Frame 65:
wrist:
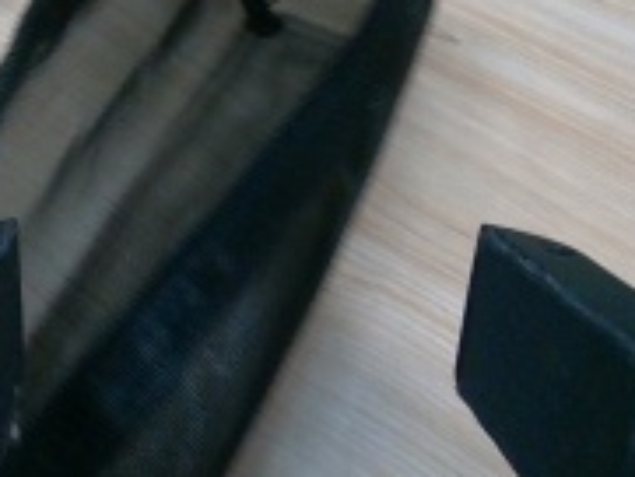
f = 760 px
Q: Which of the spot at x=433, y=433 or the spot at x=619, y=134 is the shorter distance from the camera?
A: the spot at x=433, y=433
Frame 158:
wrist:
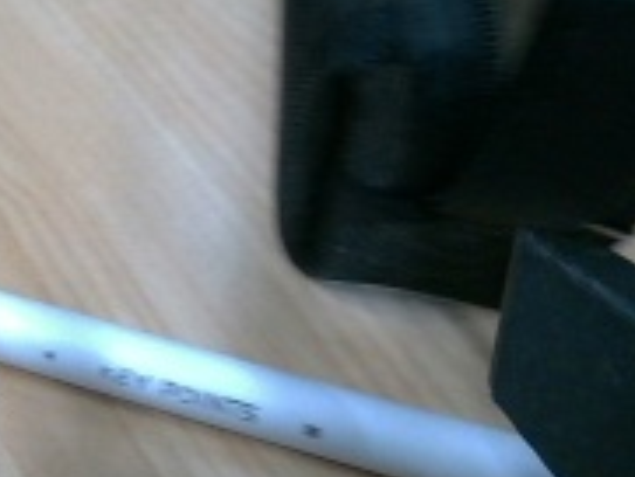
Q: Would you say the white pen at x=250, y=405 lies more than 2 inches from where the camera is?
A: yes
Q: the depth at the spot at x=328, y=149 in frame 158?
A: 5.0 inches
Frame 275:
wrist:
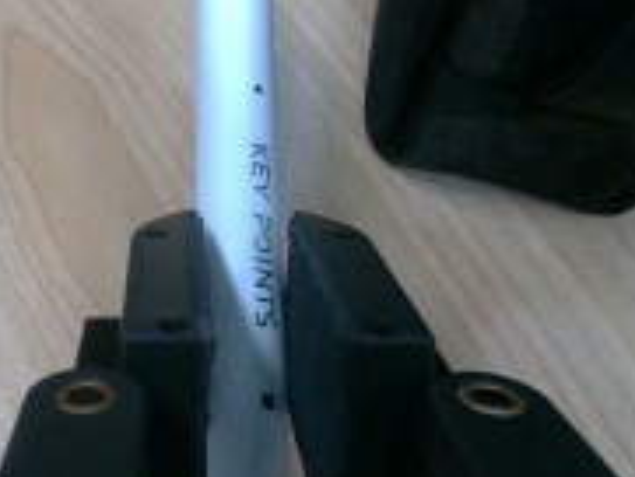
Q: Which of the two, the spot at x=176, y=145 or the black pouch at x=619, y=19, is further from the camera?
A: the spot at x=176, y=145
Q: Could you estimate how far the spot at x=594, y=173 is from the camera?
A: 6.1 inches
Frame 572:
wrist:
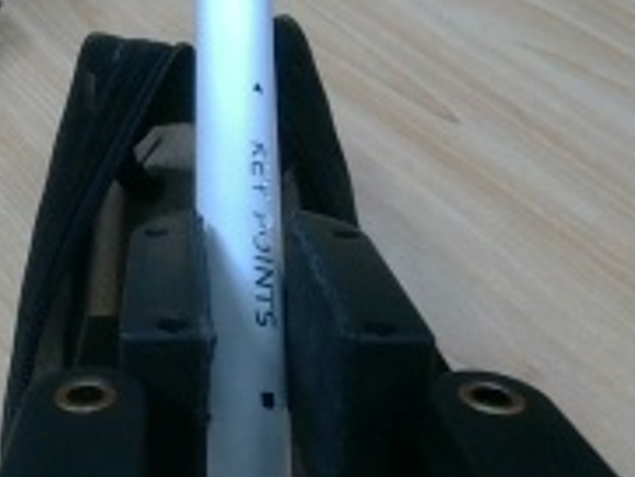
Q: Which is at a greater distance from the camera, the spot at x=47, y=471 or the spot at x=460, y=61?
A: the spot at x=460, y=61
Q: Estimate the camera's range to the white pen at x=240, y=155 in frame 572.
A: 4.5 inches
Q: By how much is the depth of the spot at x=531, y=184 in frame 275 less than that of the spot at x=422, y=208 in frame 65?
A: 2.7 inches
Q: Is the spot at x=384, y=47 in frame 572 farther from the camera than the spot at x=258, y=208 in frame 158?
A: yes
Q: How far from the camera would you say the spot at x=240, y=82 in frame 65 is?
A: 9.2 inches
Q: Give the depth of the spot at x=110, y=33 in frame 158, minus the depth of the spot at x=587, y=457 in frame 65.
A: 4.3 inches
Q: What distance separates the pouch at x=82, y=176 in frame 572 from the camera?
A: 6.5 inches
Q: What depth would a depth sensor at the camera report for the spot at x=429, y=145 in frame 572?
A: 10.6 inches
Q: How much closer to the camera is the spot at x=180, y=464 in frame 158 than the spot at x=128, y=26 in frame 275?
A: 1.6 inches
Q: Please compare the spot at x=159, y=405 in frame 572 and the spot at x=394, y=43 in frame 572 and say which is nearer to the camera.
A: the spot at x=159, y=405 in frame 572
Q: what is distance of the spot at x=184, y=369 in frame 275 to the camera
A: 3.0 inches
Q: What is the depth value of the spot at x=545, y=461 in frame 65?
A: 3.7 inches
